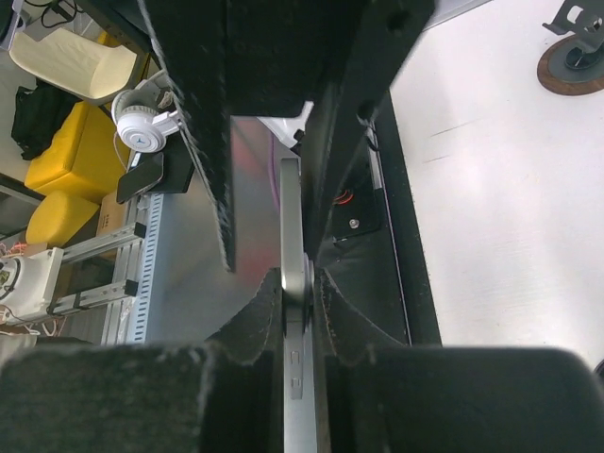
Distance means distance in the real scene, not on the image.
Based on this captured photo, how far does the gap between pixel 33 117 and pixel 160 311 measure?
2005 millimetres

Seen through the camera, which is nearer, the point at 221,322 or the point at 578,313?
the point at 578,313

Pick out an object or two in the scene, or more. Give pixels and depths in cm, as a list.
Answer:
- phone stand [572, 58]: 46.0 cm

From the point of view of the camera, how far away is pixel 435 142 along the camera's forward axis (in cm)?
52.6

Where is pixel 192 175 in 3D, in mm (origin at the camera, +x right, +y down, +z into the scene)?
(-229, -117, 764)

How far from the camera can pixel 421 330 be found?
44.1 cm

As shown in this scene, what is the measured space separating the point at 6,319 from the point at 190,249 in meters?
0.494

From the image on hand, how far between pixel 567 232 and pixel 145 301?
2.187 ft

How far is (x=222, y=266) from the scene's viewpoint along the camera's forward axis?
628mm

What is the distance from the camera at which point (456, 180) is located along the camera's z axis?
19.24 inches

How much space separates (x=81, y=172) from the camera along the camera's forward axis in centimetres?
199.8

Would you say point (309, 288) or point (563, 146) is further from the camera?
point (563, 146)

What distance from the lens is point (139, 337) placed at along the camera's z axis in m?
0.663

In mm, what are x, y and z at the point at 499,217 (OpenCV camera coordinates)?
(239, -17, 444)

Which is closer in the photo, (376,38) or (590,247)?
(376,38)

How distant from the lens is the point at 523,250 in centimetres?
41.8

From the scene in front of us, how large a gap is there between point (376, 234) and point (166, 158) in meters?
0.539

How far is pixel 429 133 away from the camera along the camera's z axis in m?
0.536
